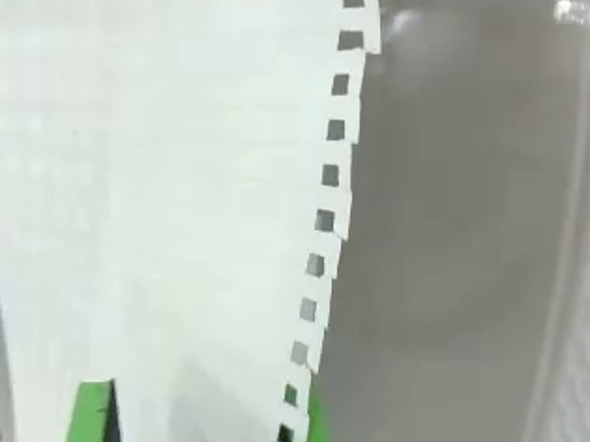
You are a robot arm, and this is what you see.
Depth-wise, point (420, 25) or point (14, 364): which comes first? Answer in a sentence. Between point (420, 25) and point (14, 364), the one more in the foreground is point (420, 25).
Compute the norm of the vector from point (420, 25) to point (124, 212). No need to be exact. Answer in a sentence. Point (420, 25) and point (124, 212) are 10 cm apart.
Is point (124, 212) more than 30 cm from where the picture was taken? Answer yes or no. no
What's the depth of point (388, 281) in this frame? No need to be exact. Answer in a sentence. Judging by eye, point (388, 281) is 19 cm from the camera.
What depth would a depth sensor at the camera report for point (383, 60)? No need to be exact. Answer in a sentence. Point (383, 60) sits 17 cm from the camera.
